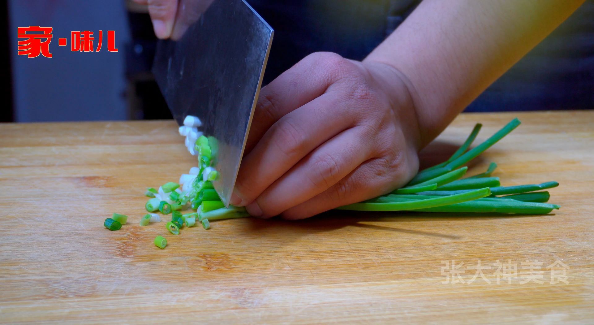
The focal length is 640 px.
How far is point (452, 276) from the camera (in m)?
0.336
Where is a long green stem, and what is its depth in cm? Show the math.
Location: (480, 206)
Edges: (380, 201), (558, 208)
Size in the image = √((558 - 380)² + (208 - 201)²) = 178 px
True size ≈ 11.0 cm
Depth = focal length · true size / size in the image = 640 · 11.0 / 178 = 39.6 cm
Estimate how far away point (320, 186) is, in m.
0.371
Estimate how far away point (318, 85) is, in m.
0.384
